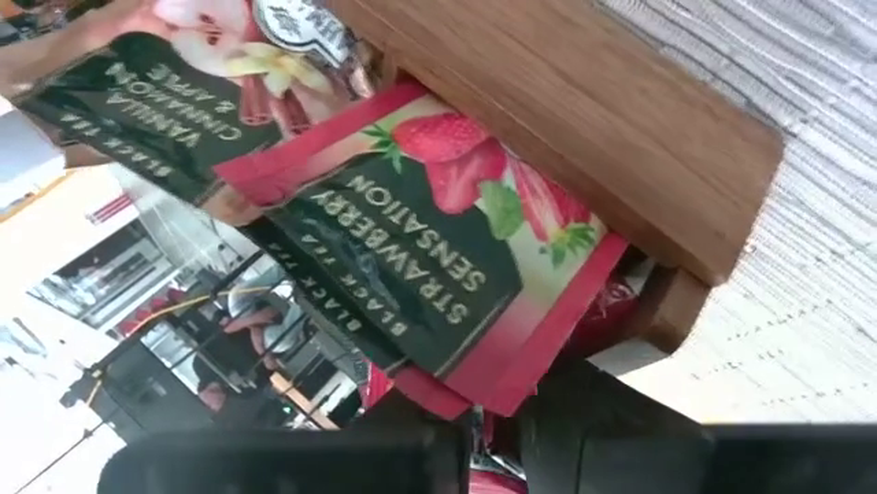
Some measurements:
In the photo, the dark green vanilla-cinnamon packet located at column 144, row 83 is found to the left of the gripper.
In the photo, the red strawberry packet located at column 426, row 254 is found to the left of the gripper.
From the wrist cam's viewpoint, getting the tool on the red strawberry packet located at column 426, row 254 means going up.
